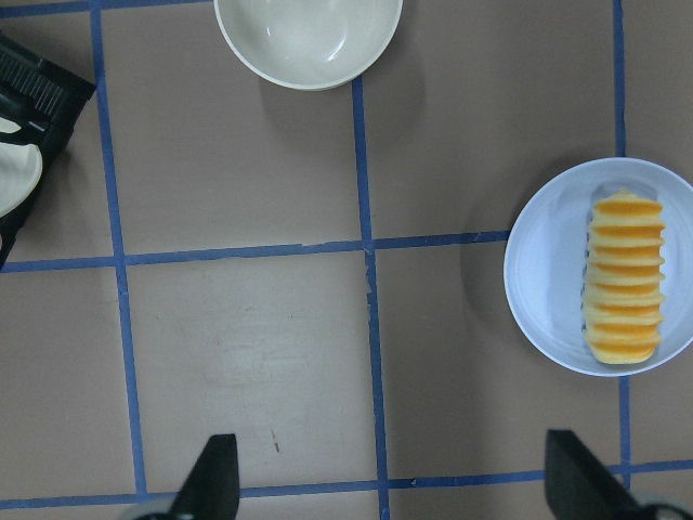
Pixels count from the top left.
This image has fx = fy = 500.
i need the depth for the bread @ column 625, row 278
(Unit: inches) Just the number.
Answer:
17.2
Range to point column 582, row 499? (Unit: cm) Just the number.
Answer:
12.2
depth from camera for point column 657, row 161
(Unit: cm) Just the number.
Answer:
47.6
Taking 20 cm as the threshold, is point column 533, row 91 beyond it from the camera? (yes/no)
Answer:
Yes.
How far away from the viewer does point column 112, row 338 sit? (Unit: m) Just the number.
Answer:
0.494
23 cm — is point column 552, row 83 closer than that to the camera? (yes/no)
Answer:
No.
